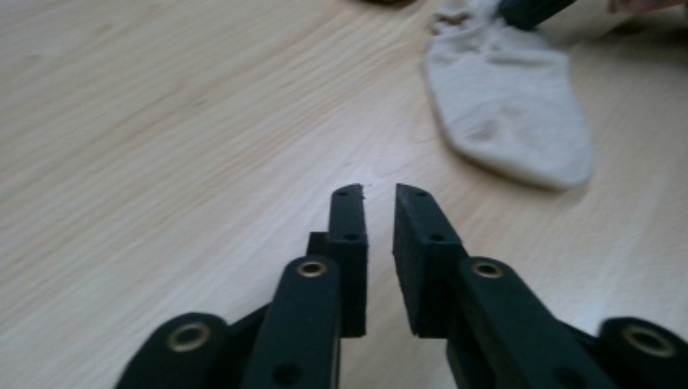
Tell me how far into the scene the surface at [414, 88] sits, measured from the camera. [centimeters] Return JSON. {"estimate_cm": 20.9}
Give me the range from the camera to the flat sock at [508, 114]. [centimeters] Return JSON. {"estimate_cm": 19.7}
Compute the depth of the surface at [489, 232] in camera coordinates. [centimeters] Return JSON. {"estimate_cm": 15.6}
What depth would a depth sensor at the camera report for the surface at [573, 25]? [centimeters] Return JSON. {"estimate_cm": 24.9}
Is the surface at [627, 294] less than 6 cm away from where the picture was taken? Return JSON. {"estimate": false}
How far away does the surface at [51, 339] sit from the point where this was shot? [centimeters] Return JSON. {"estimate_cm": 13.0}
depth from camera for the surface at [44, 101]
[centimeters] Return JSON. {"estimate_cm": 20.2}
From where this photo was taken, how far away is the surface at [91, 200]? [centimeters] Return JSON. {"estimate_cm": 16.4}
